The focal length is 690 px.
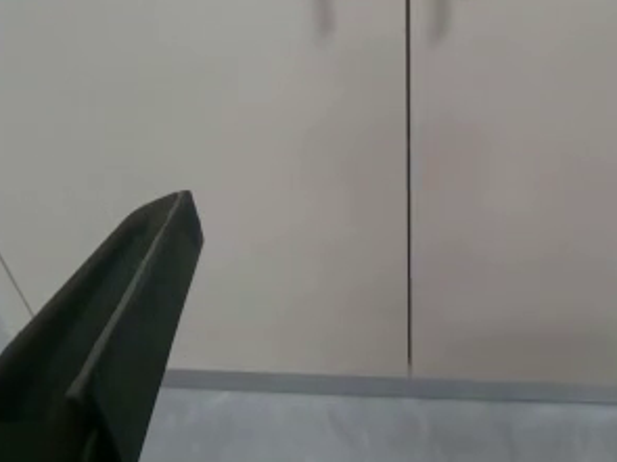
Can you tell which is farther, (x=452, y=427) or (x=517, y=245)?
(x=452, y=427)

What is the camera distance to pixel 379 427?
2.503 feet

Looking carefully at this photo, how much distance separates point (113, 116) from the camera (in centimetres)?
54.3

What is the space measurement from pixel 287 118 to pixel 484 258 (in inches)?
8.23

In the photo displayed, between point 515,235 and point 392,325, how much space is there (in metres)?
0.161

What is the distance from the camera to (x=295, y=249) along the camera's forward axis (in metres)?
0.607

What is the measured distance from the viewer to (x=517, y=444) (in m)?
0.728

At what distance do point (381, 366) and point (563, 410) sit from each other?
229 mm

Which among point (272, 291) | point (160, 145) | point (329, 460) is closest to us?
point (160, 145)

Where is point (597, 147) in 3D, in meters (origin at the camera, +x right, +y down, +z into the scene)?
(0.216, -0.063, 0.489)

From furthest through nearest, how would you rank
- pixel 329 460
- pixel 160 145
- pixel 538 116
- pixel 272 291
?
pixel 329 460 → pixel 272 291 → pixel 160 145 → pixel 538 116

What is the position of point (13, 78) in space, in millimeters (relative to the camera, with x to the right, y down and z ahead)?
(-213, -112, 535)

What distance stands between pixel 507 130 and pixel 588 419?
413 mm

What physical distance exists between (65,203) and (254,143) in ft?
0.604

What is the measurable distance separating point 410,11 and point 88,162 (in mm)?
289

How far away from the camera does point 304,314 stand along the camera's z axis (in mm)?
664

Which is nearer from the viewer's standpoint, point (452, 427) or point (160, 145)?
point (160, 145)

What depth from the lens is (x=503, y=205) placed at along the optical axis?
1.770 ft

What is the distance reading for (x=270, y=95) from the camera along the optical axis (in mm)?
506

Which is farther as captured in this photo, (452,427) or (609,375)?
(452,427)

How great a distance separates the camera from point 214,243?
2.036 feet

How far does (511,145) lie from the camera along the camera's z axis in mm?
500

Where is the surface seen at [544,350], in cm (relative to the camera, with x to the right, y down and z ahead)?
(23.4, 11.8, 65.1)
